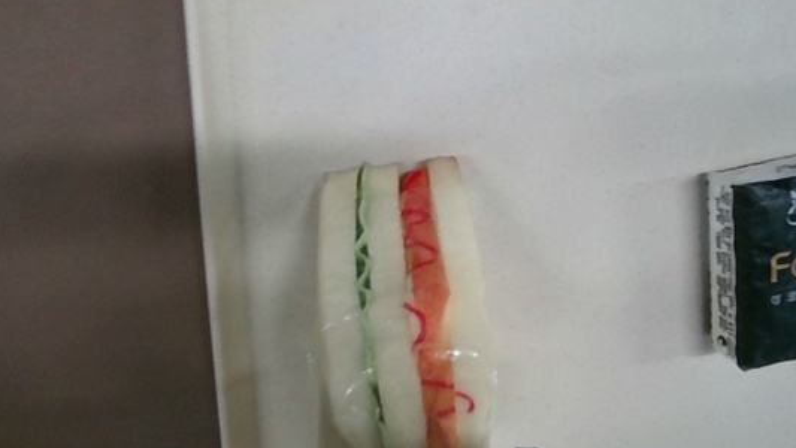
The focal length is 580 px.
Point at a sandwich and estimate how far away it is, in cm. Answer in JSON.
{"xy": [403, 359], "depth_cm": 15.6}
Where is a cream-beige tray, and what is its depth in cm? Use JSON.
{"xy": [575, 45], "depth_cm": 20.8}
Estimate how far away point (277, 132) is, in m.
0.202
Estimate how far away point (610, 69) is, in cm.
21.1
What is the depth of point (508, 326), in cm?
23.0
